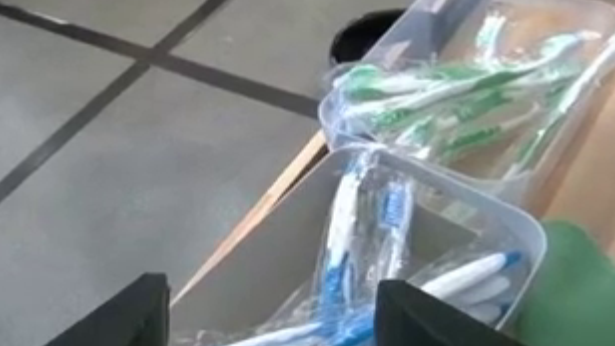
What's the range from the camera to the green bin at (x=484, y=69)? Around 19.1in.
I want to know how far the green bin at (x=484, y=69) is from the point at (x=218, y=329). ~10.6in
Estimate how far from the lens the point at (x=392, y=13) is. Close to 22.1in.
How much distance separates the camera from the point at (x=218, y=329)? About 14.2in from the camera.
